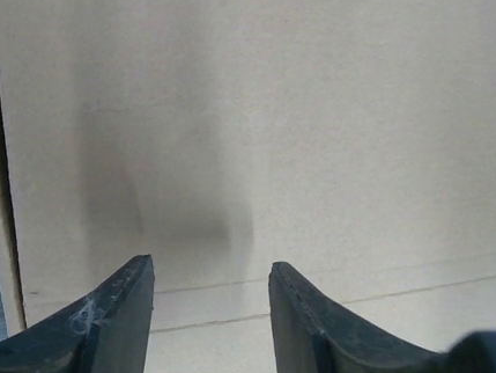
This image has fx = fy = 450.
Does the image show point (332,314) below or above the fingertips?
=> Point (332,314) appears below the fingertips in the image.
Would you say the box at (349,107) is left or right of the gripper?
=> Right, that's it.
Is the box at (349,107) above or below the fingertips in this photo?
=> In the photo, the box at (349,107) is above the fingertips.
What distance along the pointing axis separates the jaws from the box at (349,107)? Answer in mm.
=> It's 59 mm.
